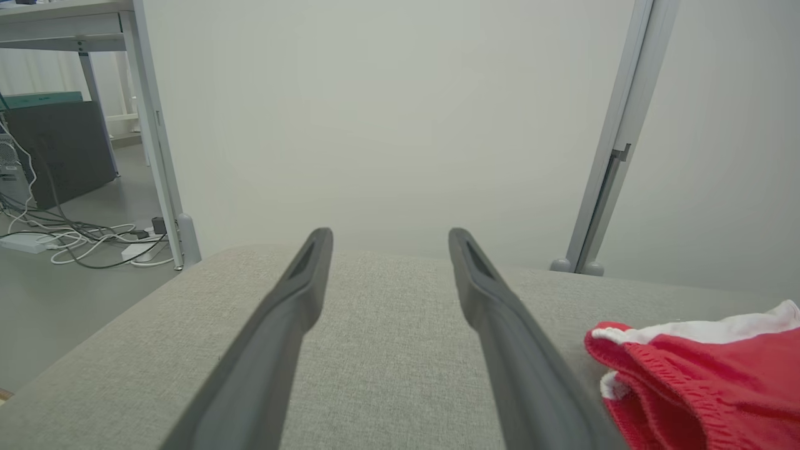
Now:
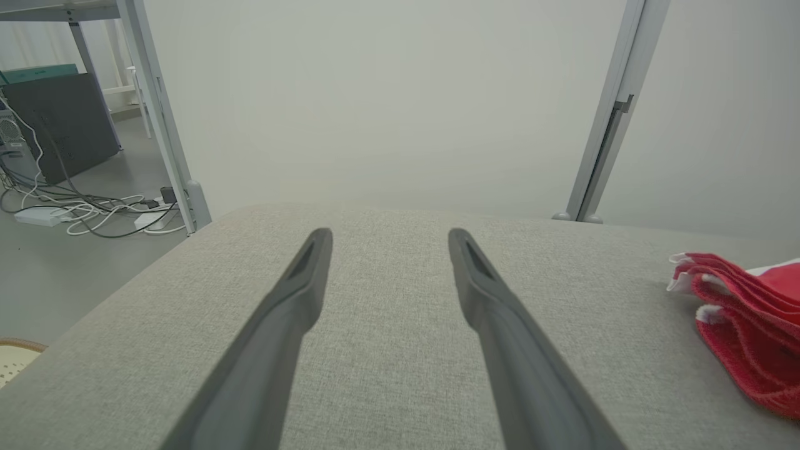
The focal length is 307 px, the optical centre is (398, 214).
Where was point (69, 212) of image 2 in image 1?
[55, 240]
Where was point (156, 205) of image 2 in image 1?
[146, 235]
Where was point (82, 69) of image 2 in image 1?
[87, 96]
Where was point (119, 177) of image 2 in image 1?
[112, 204]
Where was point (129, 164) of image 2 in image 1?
[125, 191]
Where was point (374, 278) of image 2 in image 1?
[362, 341]
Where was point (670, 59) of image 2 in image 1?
[665, 110]
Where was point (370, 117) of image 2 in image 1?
[367, 157]
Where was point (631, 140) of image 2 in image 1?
[629, 188]
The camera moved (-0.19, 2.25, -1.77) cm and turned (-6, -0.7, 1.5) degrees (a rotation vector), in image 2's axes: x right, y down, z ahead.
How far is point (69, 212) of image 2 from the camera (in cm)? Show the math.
Same point in image 1: (55, 240)
Lens distortion: too large to triangulate
Depth ~ 126.5 cm
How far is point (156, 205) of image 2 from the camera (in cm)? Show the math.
Same point in image 1: (146, 235)
Lens distortion: small
Without the rotation = (146, 235) rotated by (6, 0.7, -1.5) degrees = (153, 209)
Shift in y = 209 - 205 = 4 px, too small to triangulate
Depth ~ 127.4 cm
